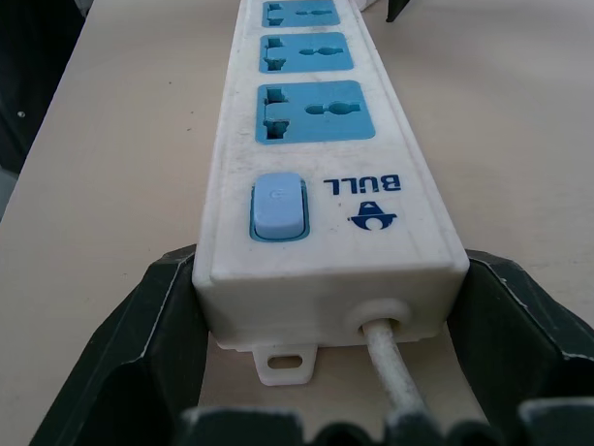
Prompt: Depth estimate for the long white plastic power strip @ x=318, y=142, please. (Unit: m)
Response: 0.100

Prompt: Depth estimate for the surface at x=301, y=172, please. (Unit: m)
Response: 0.092

Prompt: Depth estimate for the surface at x=384, y=108, please. (Unit: m)
Response: 0.110

Prompt: Depth estimate for the surface at x=327, y=152, please. (Unit: m)
Response: 0.097

Prompt: Depth estimate for the surface at x=503, y=275, please. (Unit: m)
Response: 0.072

Prompt: Depth estimate for the surface at x=410, y=178, please. (Unit: m)
Response: 0.088

